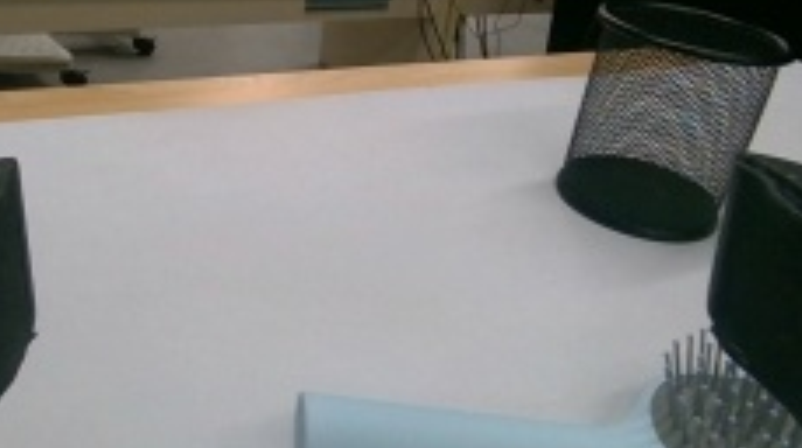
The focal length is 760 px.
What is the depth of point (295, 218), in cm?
35.8
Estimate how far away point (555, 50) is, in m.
1.667
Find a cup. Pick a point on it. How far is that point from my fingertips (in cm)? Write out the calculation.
Where the fingertips would meet: at (356, 194), depth ≈ 11.4 cm
Cup: at (684, 64), depth ≈ 33.9 cm
Forward = object depth - fingertip depth = 33.9 - 11.4 = 22.5 cm
Right of the fingertips ≈ 16.6 cm
Down from the fingertips ≈ -4.3 cm
Distance = sqrt(forward^2 + right^2 + down^2) = sqrt(22.5^2 + 16.6^2 + (-4.3)^2) = 28.3 cm
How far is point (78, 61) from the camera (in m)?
2.127
